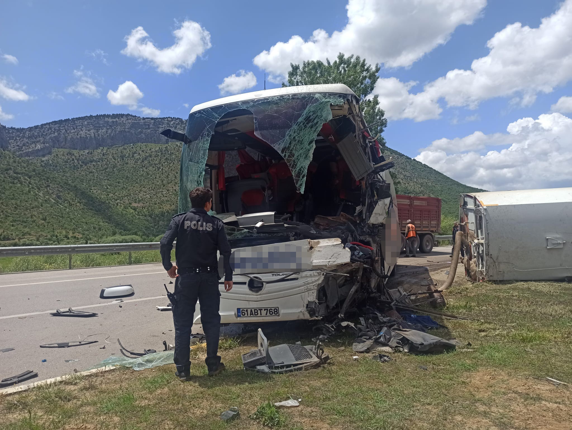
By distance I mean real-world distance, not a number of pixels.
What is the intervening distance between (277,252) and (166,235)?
1.36 m

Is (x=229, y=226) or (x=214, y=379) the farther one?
(x=229, y=226)

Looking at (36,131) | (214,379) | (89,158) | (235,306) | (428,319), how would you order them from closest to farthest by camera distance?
(214,379), (235,306), (428,319), (89,158), (36,131)

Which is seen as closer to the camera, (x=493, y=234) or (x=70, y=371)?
(x=70, y=371)

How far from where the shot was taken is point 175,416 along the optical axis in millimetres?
2896

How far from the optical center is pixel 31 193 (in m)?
42.0

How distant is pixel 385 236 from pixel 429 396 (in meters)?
3.66

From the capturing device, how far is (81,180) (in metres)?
50.6

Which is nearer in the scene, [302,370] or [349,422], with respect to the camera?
[349,422]

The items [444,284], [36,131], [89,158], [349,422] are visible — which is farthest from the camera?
[36,131]

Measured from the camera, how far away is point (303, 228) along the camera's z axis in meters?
5.20

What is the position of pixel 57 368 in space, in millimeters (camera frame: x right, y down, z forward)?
(-2345, 1580, 4281)

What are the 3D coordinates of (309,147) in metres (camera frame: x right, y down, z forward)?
(0.28, -0.81, 5.00)

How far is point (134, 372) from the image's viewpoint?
12.9 feet

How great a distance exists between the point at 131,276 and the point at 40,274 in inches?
123

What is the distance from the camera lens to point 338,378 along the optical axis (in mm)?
3590

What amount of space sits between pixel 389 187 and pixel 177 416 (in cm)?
437

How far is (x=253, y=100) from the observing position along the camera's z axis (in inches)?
206

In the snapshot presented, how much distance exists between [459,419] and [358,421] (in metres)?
0.67

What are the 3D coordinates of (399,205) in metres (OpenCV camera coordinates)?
(5.00, -0.41, 18.34)

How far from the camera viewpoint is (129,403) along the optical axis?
3.10 metres

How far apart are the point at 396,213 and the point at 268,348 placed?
4444mm

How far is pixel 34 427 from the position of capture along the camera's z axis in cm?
268
